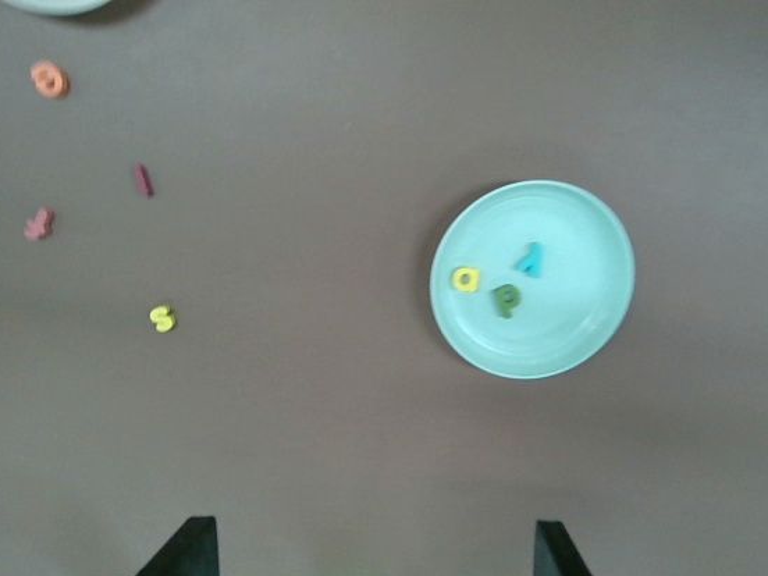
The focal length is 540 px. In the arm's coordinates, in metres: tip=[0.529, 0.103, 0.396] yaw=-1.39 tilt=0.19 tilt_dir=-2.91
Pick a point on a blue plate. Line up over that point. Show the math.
Blue plate: at (532, 278)
Spot straight below the gripper: (397, 276)
Error right in the picture ≈ 0.136 m
Error up in the picture ≈ -0.003 m
Picture right, in the arm's axes = (cos(yaw), sin(yaw)) = (cos(-1.39), sin(-1.39)) = (0.180, -0.984)
Picture up, in the arm's axes = (-sin(yaw), cos(yaw)) = (0.984, 0.180)
Move = error right × picture right + error up × picture up = 0.136 × (0.180, -0.984) + (-0.003) × (0.984, 0.180) = (0.022, -0.134) m
Target = tip + move = (0.529, 0.103) + (0.022, -0.134) = (0.551, -0.031) m
Length of the move = √(0.022² + (-0.134)²) = 0.136 m
Lined up to begin with (within 0.02 m)? 0.136 ≥ 0.02, so no
